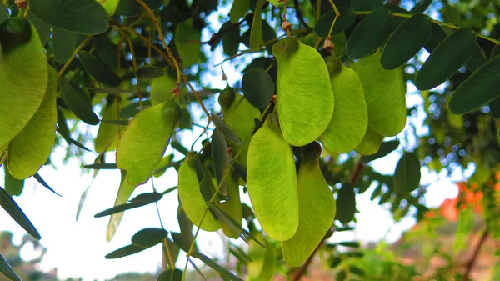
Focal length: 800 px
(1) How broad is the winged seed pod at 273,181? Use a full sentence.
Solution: The estimated width of the winged seed pod at 273,181 is 22 millimetres.
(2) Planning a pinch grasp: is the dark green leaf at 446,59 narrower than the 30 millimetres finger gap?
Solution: yes
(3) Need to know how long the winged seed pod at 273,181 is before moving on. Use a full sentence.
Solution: Based on the photo, the length of the winged seed pod at 273,181 is estimated at 54 millimetres.
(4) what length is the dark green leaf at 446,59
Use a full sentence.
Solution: The actual length of the dark green leaf at 446,59 is close to 42 millimetres.
